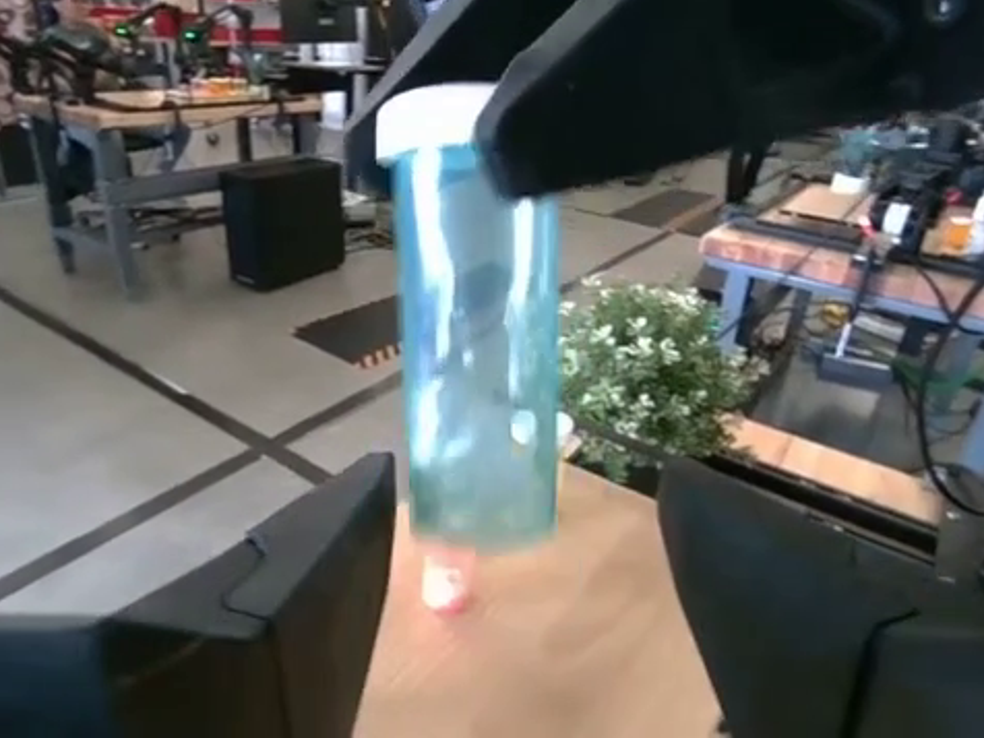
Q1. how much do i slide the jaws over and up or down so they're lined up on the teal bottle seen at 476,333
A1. Left by 1.1 centimeters; up by 2.7 centimeters.

